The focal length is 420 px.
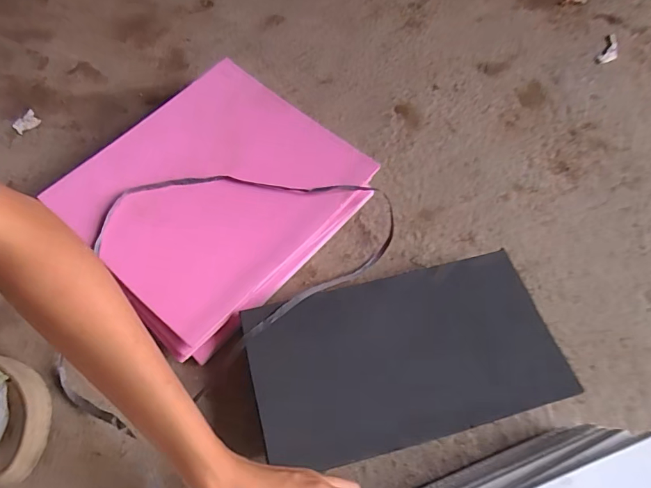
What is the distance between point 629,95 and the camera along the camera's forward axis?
635mm

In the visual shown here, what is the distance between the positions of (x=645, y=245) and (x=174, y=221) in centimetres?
53.9

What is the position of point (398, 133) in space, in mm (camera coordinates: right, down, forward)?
(96, -148, 575)

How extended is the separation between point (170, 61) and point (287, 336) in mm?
461

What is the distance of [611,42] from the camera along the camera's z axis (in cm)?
67.7

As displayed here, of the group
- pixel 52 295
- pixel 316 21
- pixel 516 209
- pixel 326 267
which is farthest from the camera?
pixel 316 21

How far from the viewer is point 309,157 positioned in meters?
0.509

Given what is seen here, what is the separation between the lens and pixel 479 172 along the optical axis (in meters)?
0.560

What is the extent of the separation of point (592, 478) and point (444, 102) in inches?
18.14

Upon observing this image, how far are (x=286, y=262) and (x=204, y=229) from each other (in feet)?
0.320

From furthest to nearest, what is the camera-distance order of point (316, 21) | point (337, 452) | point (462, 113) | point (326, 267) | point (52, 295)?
point (316, 21) → point (462, 113) → point (326, 267) → point (337, 452) → point (52, 295)

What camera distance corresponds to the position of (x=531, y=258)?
51.1 centimetres

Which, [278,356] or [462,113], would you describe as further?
[462,113]

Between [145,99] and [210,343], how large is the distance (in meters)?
0.360

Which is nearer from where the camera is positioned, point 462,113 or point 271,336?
point 271,336

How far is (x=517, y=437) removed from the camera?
0.422 m

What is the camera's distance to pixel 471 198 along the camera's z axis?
21.26 inches

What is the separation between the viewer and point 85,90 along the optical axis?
56.6cm

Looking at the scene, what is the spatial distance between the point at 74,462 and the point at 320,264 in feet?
1.041

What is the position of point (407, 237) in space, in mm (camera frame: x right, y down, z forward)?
(95, -8, 510)

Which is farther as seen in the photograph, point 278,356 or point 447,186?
point 447,186

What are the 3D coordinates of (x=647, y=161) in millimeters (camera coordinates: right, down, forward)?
(408, -105, 580)

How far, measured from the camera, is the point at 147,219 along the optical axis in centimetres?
43.9
